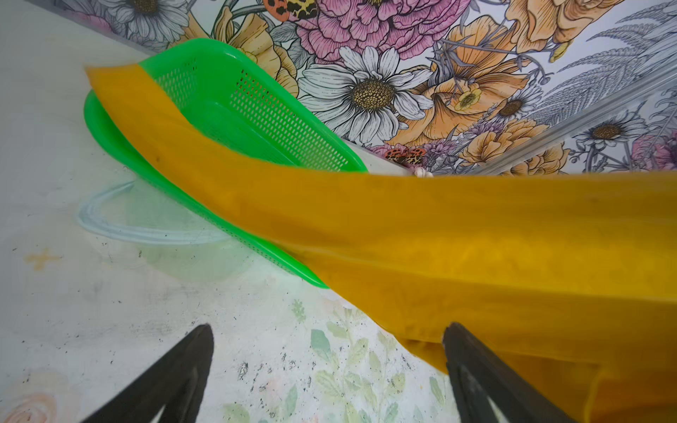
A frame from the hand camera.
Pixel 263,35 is 104 millimeters above the table.
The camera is 366 millimeters above the table.
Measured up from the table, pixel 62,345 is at 0 millimeters.
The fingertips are 277 millimeters off the table.
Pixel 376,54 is 194 millimeters above the table.
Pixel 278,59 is 81 millimeters above the table.
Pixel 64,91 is 0 millimeters above the table.
